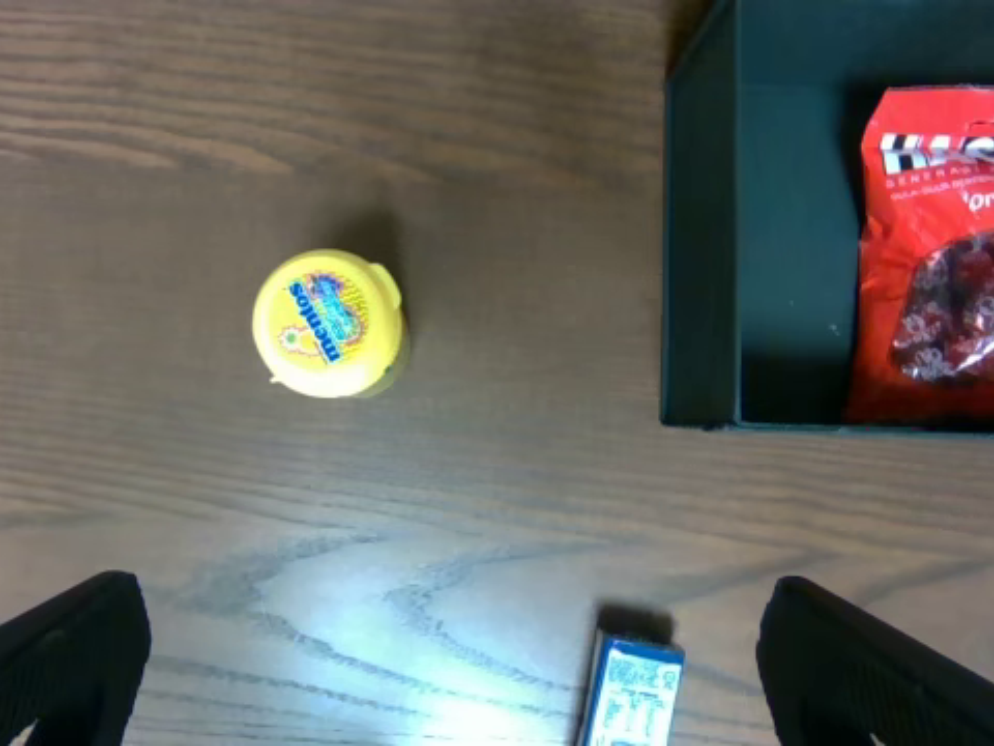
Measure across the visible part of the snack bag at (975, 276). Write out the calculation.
Physical span ~ 14.7 cm
Opposite edges: (975, 88), (975, 417)
Span in the image = 417 - 88 = 329 px
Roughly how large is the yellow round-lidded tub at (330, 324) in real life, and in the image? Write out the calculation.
Physical span ~ 5.7 cm
Opposite edges: (253, 323), (404, 323)
Span in the image = 404 - 253 = 151 px
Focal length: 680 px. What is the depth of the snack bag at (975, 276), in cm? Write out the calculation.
Distance from the camera = focal length * physical span / span in the image = 680 * 14.7 / 329 = 30.4 cm
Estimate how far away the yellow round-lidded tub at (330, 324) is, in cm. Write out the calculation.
Distance from the camera = focal length * physical span / span in the image = 680 * 5.7 / 151 = 25.7 cm
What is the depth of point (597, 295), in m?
0.345
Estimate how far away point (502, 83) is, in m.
0.352
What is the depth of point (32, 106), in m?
0.351
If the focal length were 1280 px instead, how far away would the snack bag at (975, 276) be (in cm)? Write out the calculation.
Distance from the camera = focal length * physical span / span in the image = 1280 * 14.7 / 329 = 57.2 cm
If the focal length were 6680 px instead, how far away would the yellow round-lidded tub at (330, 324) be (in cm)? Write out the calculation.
Distance from the camera = focal length * physical span / span in the image = 6680 * 5.7 / 151 = 252.2 cm
